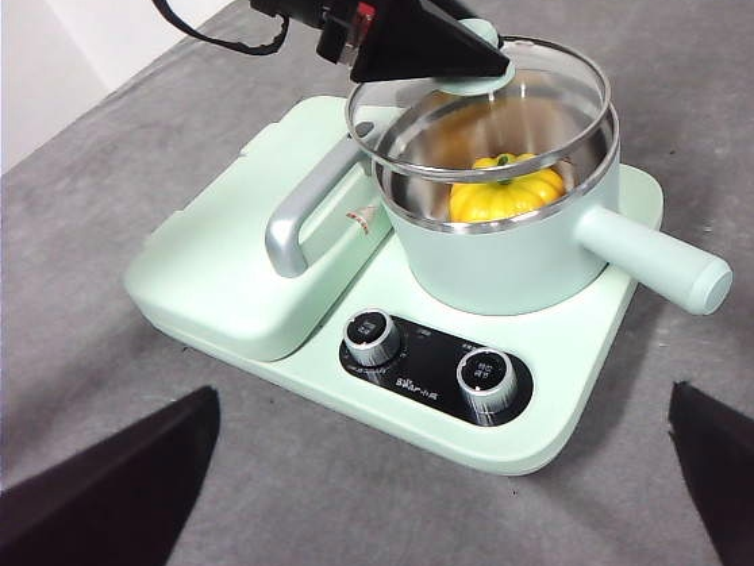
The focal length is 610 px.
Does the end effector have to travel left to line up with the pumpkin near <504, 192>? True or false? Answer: False
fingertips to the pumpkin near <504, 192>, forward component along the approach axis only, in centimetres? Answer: About 28.2 cm
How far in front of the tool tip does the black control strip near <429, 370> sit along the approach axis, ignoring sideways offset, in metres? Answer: About 0.223 m
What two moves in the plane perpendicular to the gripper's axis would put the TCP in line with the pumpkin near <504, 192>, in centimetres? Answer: Right 4.0 cm, down 3.1 cm
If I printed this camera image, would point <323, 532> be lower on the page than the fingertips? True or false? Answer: True
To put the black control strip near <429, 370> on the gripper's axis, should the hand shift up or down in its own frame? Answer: Down
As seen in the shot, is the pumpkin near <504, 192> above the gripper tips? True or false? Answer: True
